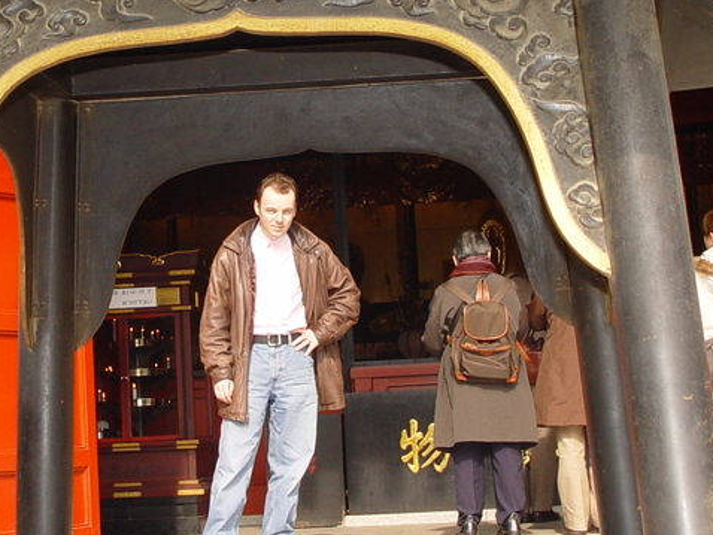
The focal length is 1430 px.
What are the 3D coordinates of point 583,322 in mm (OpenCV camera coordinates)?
(436, 104, 2790)

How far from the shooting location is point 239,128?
327 cm

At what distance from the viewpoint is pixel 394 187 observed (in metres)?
11.2

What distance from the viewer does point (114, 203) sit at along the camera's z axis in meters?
3.26

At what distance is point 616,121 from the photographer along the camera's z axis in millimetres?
2025

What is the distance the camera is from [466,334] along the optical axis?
6.89 metres

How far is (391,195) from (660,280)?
362 inches

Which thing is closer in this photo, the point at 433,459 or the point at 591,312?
the point at 591,312

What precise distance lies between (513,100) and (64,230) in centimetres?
138

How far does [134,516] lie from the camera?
28.8ft

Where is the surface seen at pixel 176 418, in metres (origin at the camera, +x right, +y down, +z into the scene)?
(-1.12, 0.93, 8.99)

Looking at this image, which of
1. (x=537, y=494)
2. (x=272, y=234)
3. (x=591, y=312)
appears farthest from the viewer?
(x=537, y=494)

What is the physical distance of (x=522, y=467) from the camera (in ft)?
22.9

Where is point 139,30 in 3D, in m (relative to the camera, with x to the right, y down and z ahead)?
(-0.34, -0.37, 2.19)

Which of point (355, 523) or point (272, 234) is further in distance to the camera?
point (355, 523)

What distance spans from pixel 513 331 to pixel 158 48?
402cm

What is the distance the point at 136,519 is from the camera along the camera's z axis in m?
8.75

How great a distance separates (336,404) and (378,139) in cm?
351

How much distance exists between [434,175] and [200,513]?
138 inches

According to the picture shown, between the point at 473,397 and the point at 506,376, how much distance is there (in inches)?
7.3

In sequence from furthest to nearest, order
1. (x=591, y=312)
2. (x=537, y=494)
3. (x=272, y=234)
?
1. (x=537, y=494)
2. (x=272, y=234)
3. (x=591, y=312)

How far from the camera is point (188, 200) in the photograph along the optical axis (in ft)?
35.9

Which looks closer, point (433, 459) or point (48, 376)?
point (48, 376)
